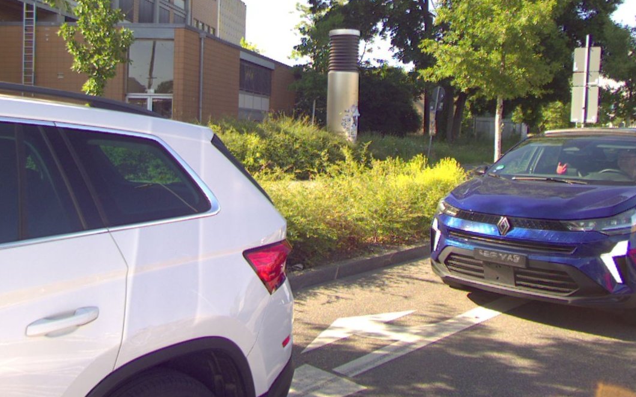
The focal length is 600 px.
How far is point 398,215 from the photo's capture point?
323 inches

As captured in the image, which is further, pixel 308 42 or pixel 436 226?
pixel 308 42

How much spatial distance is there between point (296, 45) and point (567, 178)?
699 inches

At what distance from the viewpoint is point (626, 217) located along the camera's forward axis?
205 inches

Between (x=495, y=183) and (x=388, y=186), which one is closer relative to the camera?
(x=495, y=183)

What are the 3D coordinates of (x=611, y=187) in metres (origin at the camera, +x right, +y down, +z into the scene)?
(2.34, -0.12, 5.36)

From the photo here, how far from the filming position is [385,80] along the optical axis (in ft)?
143

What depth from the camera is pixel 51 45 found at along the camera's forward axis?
22.3m

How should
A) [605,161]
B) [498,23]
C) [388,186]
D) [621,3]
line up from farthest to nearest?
[621,3], [498,23], [388,186], [605,161]

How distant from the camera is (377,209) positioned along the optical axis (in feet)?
26.7

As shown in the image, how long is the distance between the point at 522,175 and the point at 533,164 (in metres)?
1.37

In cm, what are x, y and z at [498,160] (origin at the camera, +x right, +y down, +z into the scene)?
(185, -41, 671)

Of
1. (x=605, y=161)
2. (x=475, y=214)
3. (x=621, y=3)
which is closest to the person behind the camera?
(x=475, y=214)

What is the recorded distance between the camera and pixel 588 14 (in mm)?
35134

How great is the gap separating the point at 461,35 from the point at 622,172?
5478 millimetres

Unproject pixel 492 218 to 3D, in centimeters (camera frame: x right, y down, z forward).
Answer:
(144, 14, 544)

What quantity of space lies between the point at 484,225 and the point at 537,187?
1.96 feet

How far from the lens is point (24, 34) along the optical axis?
22096 mm

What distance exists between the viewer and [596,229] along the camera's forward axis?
5038 mm

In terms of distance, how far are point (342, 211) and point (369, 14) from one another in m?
28.4

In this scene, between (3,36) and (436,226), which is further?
(3,36)

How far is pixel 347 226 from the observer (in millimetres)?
7625

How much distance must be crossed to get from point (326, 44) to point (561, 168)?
53.4ft
